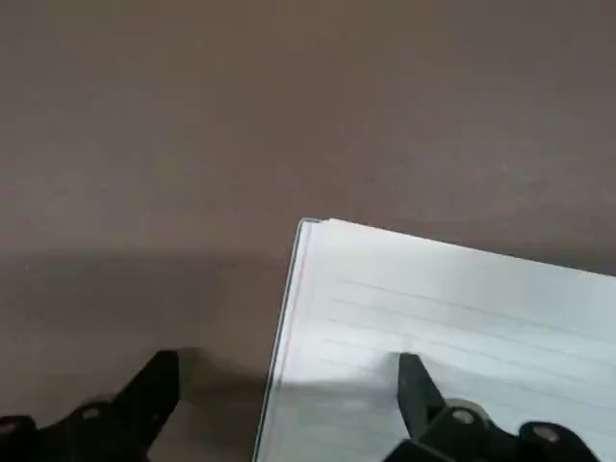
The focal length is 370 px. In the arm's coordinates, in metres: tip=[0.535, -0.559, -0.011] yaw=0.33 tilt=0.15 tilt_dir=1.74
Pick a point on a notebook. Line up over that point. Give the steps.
Notebook: at (512, 334)
Spot straight below the gripper: (289, 357)
Offset right in the picture ≈ 0.085 m
Offset up in the picture ≈ 0.012 m
Picture right, in the arm's axes = (cos(yaw), sin(yaw)) = (cos(0.33), sin(0.33)) = (0.946, 0.324)
Picture up, in the arm's axes = (-sin(yaw), cos(yaw)) = (-0.324, 0.946)
Move = offset right × picture right + offset up × picture up = 0.085 × (0.946, 0.324) + 0.012 × (-0.324, 0.946) = (0.077, 0.039) m
Target = tip + move = (0.535, -0.559) + (0.077, 0.039) = (0.612, -0.520) m
Distance to move = √(0.077² + 0.039²) = 0.086 m
Already lined up (within 0.02 m)? 0.086 ≥ 0.02, so no
